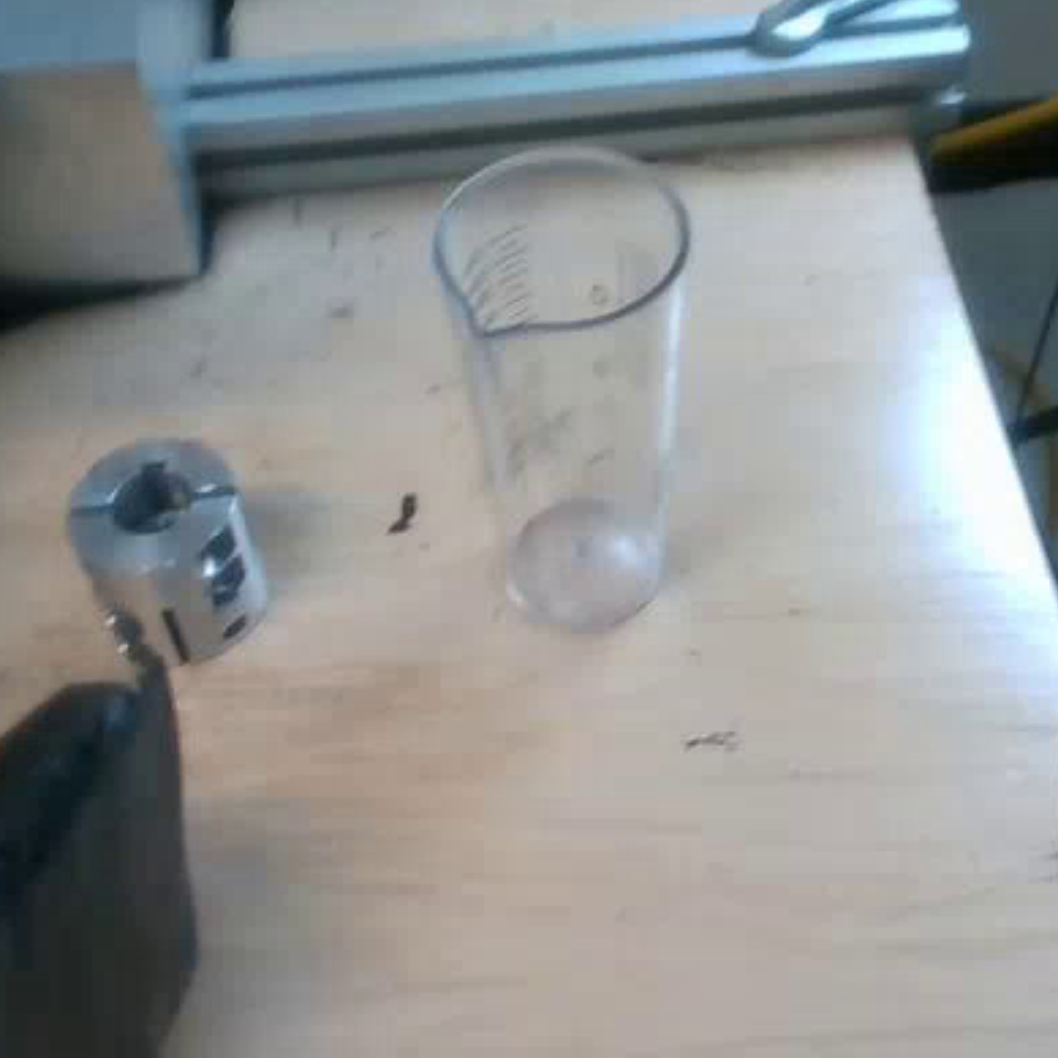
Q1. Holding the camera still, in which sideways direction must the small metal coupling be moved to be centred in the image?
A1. Right.

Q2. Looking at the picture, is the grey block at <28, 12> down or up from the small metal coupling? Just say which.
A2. Up.

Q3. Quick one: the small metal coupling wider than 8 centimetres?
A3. No.

